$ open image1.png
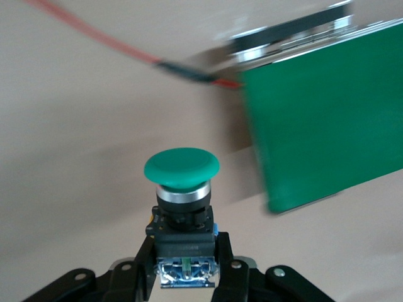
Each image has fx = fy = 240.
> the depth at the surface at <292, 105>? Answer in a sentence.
The picture puts the surface at <292, 105> at a depth of 211 mm.
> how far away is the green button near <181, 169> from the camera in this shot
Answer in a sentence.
Judging by eye, the green button near <181, 169> is 124 mm from the camera.
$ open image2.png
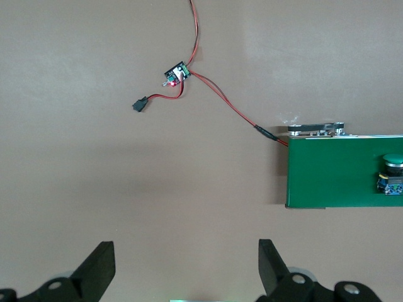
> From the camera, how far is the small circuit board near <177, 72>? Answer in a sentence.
Measured from the camera, the small circuit board near <177, 72> is 529 mm away.
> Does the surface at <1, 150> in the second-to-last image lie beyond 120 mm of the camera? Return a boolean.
true
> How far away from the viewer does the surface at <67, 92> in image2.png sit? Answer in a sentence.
The depth at the surface at <67, 92> in image2.png is 565 mm.
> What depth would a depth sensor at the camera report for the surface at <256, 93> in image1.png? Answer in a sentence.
The camera's distance to the surface at <256, 93> in image1.png comes out to 202 mm.
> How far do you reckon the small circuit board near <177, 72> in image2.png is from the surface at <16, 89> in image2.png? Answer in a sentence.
The surface at <16, 89> in image2.png lies at a distance from the small circuit board near <177, 72> in image2.png of about 387 mm.
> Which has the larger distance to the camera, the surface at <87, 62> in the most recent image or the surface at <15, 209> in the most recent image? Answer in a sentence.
Of the surface at <87, 62> in the most recent image and the surface at <15, 209> in the most recent image, the camera is farther from the surface at <15, 209> in the most recent image.
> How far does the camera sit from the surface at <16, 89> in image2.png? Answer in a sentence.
The surface at <16, 89> in image2.png sits 570 mm from the camera.
